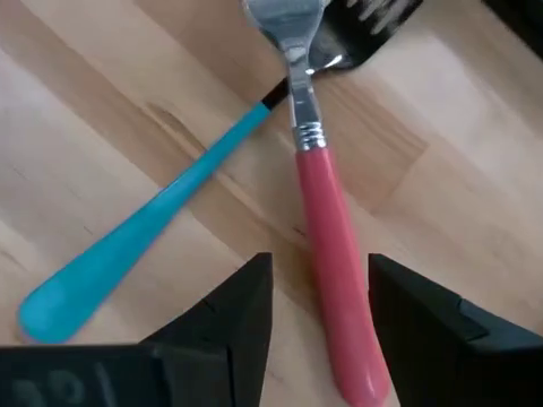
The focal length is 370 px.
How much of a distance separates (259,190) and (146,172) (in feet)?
0.14

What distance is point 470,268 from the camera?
14.1cm

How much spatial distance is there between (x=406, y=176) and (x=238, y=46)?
8.1cm

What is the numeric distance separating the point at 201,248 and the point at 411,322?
8.2 centimetres

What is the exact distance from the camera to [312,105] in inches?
5.00

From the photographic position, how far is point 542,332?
0.466ft

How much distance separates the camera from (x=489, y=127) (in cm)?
14.3

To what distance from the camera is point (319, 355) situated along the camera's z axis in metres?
0.14

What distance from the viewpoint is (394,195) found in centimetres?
14.0

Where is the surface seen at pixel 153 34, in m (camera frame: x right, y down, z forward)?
(-0.043, -0.062, 0.136)

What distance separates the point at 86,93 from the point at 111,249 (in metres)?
0.06

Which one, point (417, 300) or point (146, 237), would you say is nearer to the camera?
point (417, 300)

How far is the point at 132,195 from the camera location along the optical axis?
0.13 m

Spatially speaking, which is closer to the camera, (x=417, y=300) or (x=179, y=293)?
(x=417, y=300)

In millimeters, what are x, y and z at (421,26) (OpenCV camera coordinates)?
(60, -71, 143)

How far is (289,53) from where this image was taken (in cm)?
12.4

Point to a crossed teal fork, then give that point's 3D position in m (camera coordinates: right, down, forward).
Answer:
(136, 236), at (-0.047, 0.012, 0.131)
